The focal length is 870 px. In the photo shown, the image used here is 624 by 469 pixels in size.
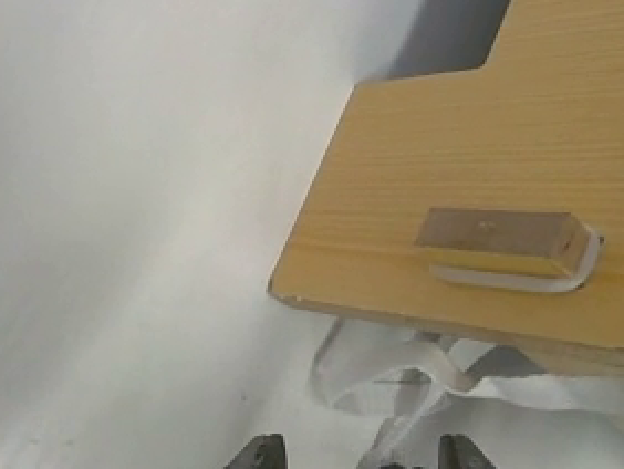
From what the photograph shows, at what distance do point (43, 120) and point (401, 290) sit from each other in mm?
82

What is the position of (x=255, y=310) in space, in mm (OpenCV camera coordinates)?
(-14, 20, 219)

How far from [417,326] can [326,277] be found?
0.030m

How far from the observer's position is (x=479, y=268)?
16.5cm

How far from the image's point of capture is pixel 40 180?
18.5cm

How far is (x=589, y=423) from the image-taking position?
1.007 feet

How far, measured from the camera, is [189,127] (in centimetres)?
20.6

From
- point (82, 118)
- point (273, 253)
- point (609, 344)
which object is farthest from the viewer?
point (273, 253)

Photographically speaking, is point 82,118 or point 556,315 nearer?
point 556,315

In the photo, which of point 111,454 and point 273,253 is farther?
point 273,253

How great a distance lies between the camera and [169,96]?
202mm

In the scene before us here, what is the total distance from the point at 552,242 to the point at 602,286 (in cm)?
1.2

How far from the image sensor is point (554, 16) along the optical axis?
190 millimetres

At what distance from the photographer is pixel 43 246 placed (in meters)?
0.186

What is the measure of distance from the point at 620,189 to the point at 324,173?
0.089 meters

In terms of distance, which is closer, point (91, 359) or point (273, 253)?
point (91, 359)

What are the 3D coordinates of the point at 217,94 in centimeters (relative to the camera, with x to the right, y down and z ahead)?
(-2.2, -3.2, 21.0)

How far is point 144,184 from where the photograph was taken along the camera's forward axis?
0.655 ft

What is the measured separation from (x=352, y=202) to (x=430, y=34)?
6.7cm

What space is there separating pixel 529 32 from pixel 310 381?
10.3 cm

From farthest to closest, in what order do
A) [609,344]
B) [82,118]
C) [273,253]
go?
1. [273,253]
2. [82,118]
3. [609,344]

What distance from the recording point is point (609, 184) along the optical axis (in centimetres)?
15.7

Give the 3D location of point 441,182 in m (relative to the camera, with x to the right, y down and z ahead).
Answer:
(0.029, -0.011, 0.192)
